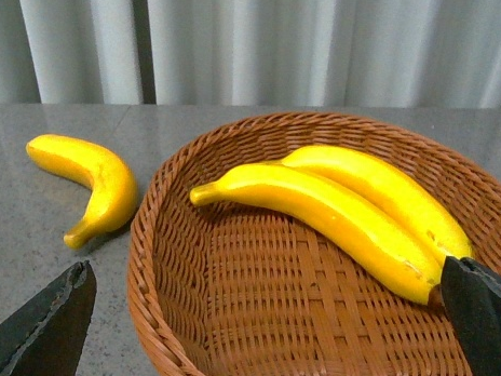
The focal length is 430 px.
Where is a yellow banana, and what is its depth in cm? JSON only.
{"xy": [357, 171], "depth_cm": 36.7}
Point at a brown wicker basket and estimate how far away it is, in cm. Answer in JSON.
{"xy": [267, 330], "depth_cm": 27.3}
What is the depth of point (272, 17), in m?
0.61
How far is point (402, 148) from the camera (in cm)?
39.0
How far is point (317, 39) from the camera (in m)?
0.60
